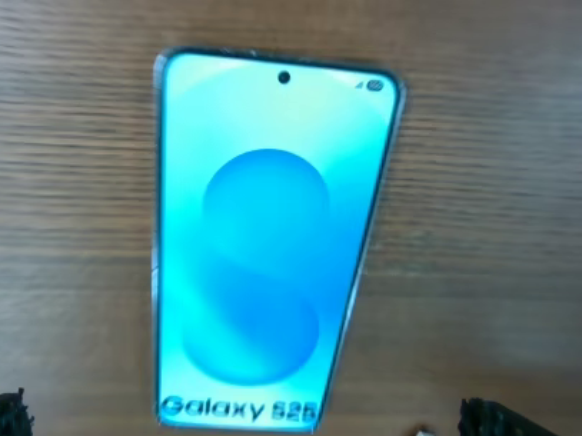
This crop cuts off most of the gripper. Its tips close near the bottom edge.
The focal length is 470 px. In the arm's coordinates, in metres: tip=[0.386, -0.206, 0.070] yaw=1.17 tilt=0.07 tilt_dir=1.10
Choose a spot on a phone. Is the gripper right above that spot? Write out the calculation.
Phone: at (260, 245)
Spot straight below the gripper: (236, 263)
Error right in the image ≈ 0.008 m
Error up in the image ≈ 0.007 m
Image right, in the arm's axes = (cos(yaw), sin(yaw)) = (cos(1.17), sin(1.17)) = (0.390, 0.921)
Image up, in the arm's axes = (-sin(yaw), cos(yaw)) = (-0.921, 0.390)
Move = error right × image right + error up × image up = 0.008 × (0.390, 0.921) + 0.007 × (-0.921, 0.390) = (-0.003, 0.010) m
New position = tip + move = (0.386, -0.206) + (-0.003, 0.010) = (0.383, -0.196) m
Distance to move = √((-0.003)² + 0.010²) = 0.010 m
Lined up (within 0.02 m)? 0.010 < 0.02, so yes
